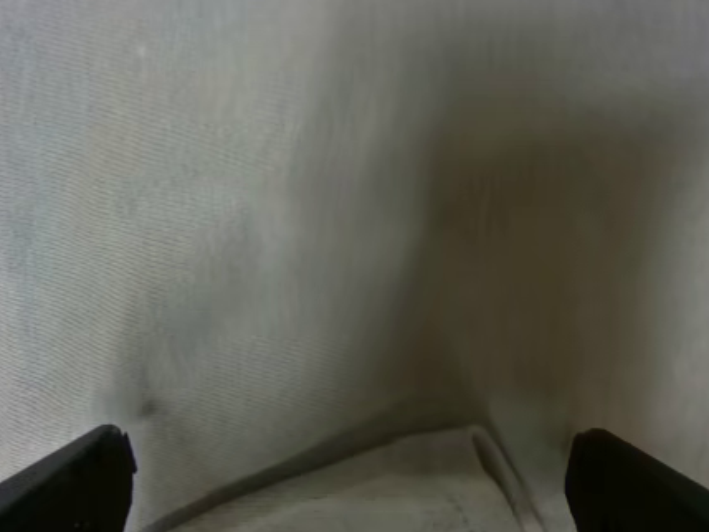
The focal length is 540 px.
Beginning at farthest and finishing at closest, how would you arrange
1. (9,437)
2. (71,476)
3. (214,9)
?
(9,437) → (214,9) → (71,476)

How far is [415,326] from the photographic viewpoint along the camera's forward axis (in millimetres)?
103

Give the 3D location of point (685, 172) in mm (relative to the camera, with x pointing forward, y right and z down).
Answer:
(93, 58, -16)

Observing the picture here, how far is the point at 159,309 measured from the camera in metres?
0.108

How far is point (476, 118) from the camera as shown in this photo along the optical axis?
0.095 m

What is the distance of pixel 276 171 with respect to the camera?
0.100 metres

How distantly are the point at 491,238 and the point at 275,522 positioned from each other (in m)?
0.073

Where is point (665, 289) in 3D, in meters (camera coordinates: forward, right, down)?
(0.097, 0.056, 0.004)

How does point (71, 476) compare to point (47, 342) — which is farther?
point (47, 342)

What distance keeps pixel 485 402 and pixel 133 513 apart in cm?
8.0

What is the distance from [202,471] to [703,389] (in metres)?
0.100

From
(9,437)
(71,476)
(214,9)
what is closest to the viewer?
(71,476)

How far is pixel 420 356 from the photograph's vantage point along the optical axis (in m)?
0.104

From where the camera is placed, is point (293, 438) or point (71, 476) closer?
point (71, 476)

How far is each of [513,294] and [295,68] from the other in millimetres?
58

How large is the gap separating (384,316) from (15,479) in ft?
0.208

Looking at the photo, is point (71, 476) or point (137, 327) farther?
point (137, 327)

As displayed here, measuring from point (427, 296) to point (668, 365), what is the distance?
1.82 inches

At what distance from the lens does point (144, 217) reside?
4.12 inches

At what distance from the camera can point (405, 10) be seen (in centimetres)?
9.3

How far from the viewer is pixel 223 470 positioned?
113mm

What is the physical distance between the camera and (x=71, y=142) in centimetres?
10.4

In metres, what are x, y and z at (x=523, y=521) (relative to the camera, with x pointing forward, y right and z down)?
(0.108, 0.034, 0.051)
